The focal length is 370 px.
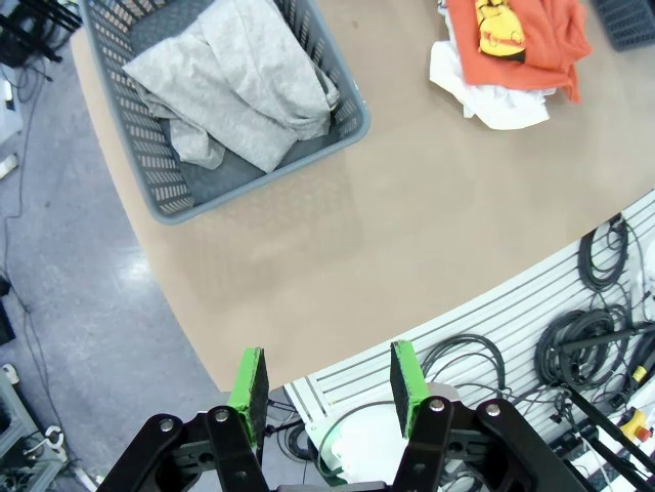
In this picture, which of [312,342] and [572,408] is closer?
[312,342]

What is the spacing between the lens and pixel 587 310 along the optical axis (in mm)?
687

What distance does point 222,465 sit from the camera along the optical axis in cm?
7.8

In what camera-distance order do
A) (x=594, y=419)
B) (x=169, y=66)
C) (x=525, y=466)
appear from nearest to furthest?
(x=525, y=466), (x=169, y=66), (x=594, y=419)

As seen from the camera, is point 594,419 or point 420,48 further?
point 594,419

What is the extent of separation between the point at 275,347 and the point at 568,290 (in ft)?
2.027

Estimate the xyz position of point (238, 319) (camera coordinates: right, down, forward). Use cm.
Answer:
(-11.7, 9.5, 47.5)

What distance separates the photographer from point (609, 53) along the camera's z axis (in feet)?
1.484

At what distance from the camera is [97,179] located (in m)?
1.243

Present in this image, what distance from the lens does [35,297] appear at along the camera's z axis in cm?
128.9

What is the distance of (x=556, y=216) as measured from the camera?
0.489 m

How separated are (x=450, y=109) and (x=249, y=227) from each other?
0.306 metres

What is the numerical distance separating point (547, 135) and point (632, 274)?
1.725 feet

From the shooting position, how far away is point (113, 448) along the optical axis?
143.8 cm

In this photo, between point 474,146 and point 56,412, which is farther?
point 56,412

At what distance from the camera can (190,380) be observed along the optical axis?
140.8cm

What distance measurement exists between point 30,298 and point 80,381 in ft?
1.470

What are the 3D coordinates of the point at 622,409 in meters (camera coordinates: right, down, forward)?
(0.783, 0.428, 0.682)

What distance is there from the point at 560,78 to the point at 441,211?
257mm

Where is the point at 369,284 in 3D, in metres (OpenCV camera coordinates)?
(0.056, 0.048, 0.481)

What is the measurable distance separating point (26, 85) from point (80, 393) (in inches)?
56.56

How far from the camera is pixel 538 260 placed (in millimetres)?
498

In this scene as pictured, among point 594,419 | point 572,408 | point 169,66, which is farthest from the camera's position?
point 572,408
